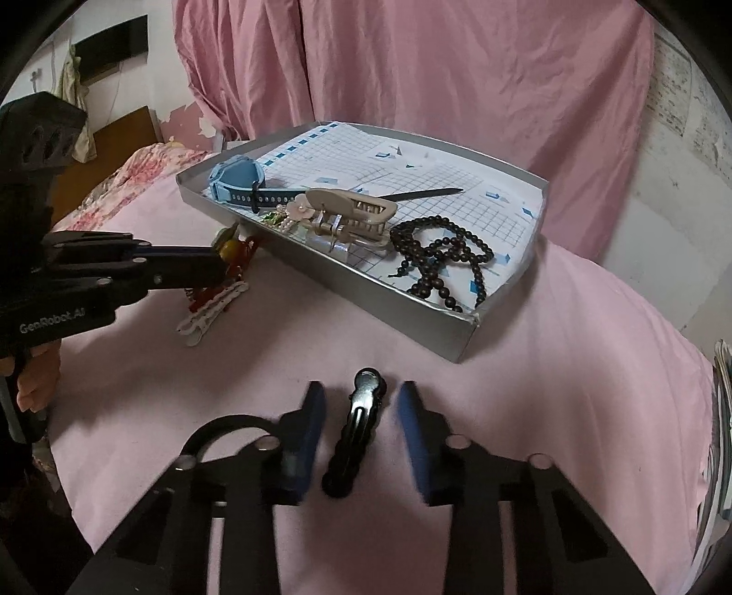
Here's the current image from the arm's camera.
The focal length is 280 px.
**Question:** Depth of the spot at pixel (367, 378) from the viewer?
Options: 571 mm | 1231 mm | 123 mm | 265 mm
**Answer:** 123 mm

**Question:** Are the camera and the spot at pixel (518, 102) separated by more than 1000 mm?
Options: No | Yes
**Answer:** No

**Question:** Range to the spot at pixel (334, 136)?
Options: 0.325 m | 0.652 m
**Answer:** 0.325 m

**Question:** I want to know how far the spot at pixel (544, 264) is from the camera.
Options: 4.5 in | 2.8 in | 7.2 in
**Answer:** 7.2 in

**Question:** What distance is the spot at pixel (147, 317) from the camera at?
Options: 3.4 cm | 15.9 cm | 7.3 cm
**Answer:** 15.9 cm

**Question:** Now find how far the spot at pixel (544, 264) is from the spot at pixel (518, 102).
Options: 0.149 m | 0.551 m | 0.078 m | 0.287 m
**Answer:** 0.551 m

